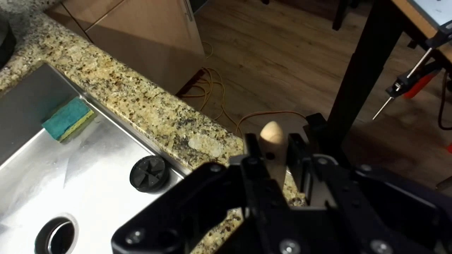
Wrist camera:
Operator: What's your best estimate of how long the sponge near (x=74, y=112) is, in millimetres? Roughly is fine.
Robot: 111 millimeters
